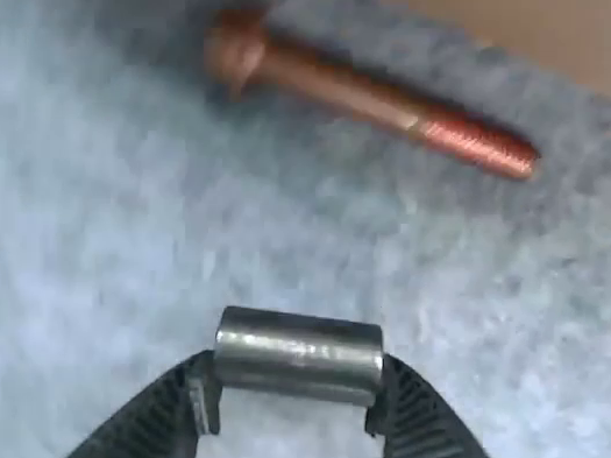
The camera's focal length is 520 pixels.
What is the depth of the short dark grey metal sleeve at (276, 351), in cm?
10.5
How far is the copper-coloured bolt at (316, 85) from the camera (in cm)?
11.8
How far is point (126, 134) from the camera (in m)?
0.129
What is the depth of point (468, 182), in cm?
12.8
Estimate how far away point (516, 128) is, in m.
0.125
